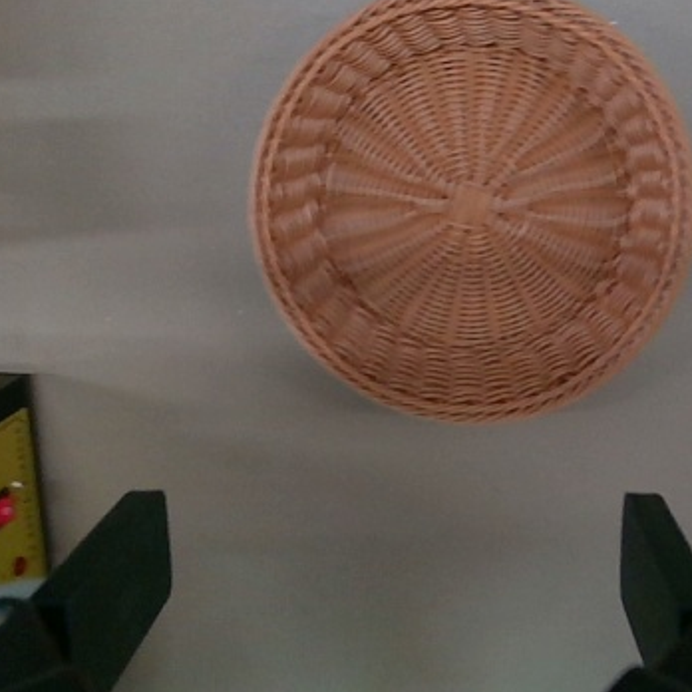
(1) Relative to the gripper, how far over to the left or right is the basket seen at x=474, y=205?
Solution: Best guess: 1.0 inches to the right.
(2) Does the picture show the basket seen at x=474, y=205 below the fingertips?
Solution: No.
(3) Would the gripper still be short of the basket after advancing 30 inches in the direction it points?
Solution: No.
